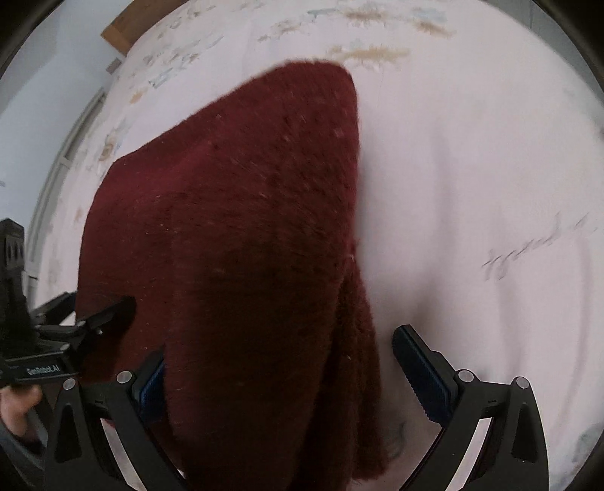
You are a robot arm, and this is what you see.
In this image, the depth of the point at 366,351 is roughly 104 millimeters.
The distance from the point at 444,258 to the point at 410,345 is 50 millimeters.
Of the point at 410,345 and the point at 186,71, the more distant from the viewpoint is the point at 186,71.
